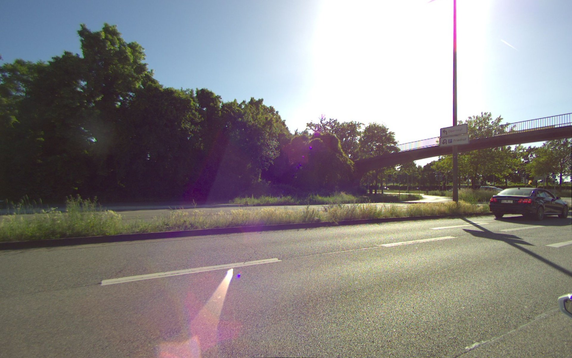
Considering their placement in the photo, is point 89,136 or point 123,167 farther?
point 89,136

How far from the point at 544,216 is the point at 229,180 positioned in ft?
76.8

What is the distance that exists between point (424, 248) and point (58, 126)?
25670 mm

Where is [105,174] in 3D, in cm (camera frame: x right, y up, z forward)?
(-1411, 51, 2267)

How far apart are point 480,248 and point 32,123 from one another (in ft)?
104

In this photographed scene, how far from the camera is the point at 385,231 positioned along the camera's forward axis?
32.7 feet

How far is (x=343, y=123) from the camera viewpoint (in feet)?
184

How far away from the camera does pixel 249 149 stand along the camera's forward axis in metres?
30.0

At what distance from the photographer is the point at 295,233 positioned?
9.67 metres

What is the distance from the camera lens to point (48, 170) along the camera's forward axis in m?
21.8

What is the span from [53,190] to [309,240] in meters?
22.8

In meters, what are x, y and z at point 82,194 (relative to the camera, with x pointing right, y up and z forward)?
(-16.31, -1.01, 23.25)

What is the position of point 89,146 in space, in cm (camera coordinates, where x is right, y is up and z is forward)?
(-1718, 285, 2539)

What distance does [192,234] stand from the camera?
845cm

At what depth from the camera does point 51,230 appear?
7.38 meters

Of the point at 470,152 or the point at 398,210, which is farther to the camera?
the point at 470,152

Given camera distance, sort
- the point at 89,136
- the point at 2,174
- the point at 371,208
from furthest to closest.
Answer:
1. the point at 89,136
2. the point at 2,174
3. the point at 371,208

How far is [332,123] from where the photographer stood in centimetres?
5997

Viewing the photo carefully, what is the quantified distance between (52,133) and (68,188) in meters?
4.52

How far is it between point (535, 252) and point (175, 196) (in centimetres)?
2599

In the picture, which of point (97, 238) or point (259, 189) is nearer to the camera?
point (97, 238)

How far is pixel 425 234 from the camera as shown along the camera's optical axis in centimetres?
943

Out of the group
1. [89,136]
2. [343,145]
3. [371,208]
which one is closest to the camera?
[371,208]
